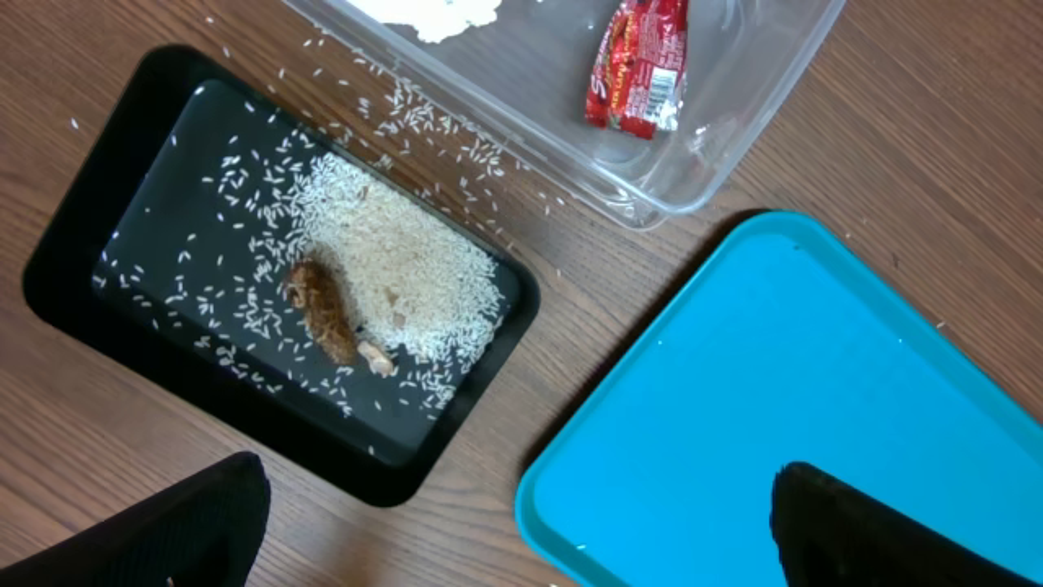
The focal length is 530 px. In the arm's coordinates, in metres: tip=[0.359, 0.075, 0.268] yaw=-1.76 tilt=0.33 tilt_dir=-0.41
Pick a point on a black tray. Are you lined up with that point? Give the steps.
Black tray: at (139, 203)
Going straight down, the gripper lands at: (492, 292)
Error right in the picture ≈ -0.230 m
Error up in the picture ≈ 0.057 m
Picture right, in the arm's axes = (cos(yaw), sin(yaw)) = (cos(-1.76), sin(-1.76)) = (-0.188, -0.982)
Picture up, in the arm's axes = (-sin(yaw), cos(yaw)) = (0.982, -0.188)
Move = error right · picture right + error up · picture up = -0.230 · (-0.188, -0.982) + 0.057 · (0.982, -0.188) = (0.099, 0.215) m
Target = tip + move = (0.359, 0.075) + (0.099, 0.215) = (0.458, 0.290) m
Distance to move = √(0.099² + 0.215²) = 0.237 m
Lined up (within 0.02 m)? 0.237 ≥ 0.02, so no
